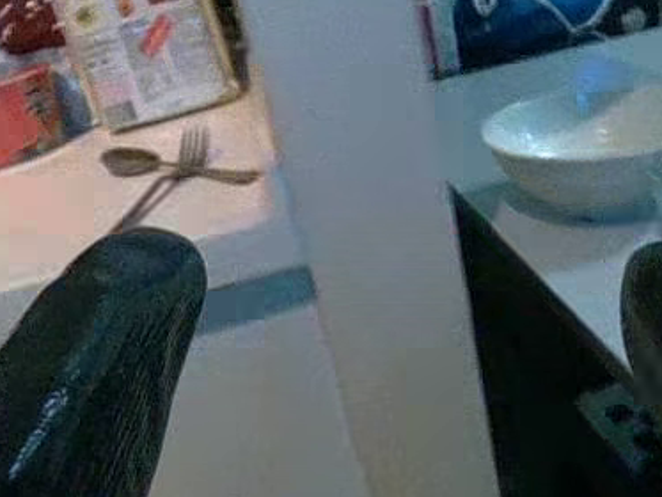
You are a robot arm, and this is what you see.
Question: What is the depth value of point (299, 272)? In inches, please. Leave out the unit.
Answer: 18.5

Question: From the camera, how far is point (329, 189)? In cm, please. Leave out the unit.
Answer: 43.3

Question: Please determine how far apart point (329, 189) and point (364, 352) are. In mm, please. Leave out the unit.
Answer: 120

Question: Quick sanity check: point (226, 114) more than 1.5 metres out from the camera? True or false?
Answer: False

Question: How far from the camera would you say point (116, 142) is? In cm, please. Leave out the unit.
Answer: 73.3

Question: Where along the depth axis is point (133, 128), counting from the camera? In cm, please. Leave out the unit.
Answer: 76.3

